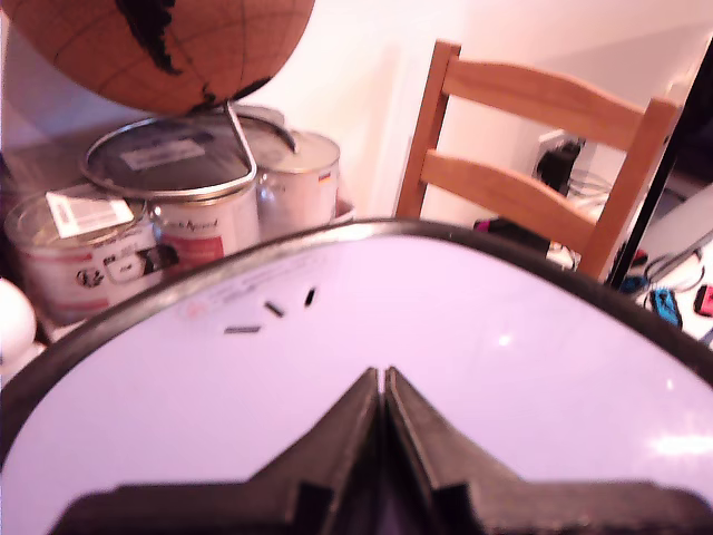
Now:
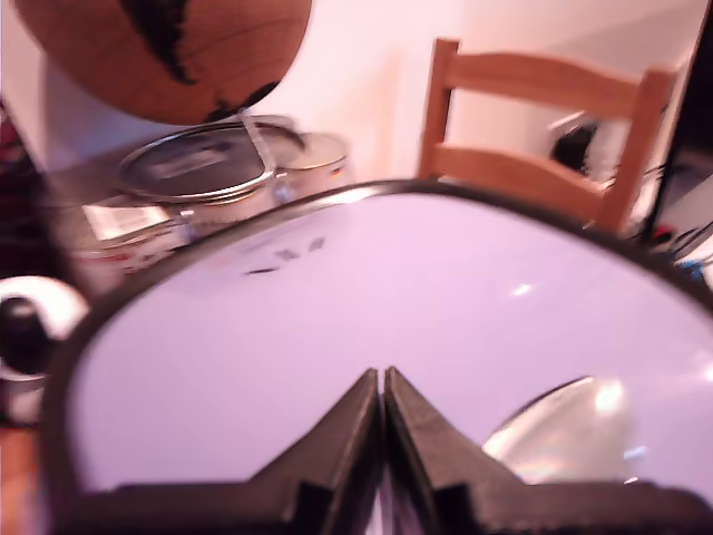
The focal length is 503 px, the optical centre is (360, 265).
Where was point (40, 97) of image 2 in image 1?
[4, 68]
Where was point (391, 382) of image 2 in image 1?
on the gripper
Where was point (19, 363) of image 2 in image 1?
out of view
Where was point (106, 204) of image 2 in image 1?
[69, 194]
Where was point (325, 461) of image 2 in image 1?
on the gripper
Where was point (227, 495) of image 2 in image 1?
on the gripper
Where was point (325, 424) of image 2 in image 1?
on the gripper
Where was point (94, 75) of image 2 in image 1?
[65, 53]
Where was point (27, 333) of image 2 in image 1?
out of view
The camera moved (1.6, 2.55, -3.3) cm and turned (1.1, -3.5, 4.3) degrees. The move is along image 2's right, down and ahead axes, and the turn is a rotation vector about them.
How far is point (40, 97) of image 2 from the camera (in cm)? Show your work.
Match in image 1: (4, 68)
Lens distortion: small
Without the rotation = (4, 68) rotated by (-1.1, 3.5, -4.3) degrees = (38, 111)
Parallax in y = 111 - 97 = 14 px
Pixels from centre = 111 - 265 = -154 px
Depth = (focal length * move down - pixels from centre * move ahead) / parallax = (503 * 2.55 - (-154) * (-3.3)) / 14 = (1282.65 - 508.2) / 14 = 774.45 / 14 = 55.3 cm
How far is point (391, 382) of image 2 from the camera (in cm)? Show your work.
Match in image 1: it moves with the camera, so can't triangulate
Depth by eye ≈ 11.9 cm
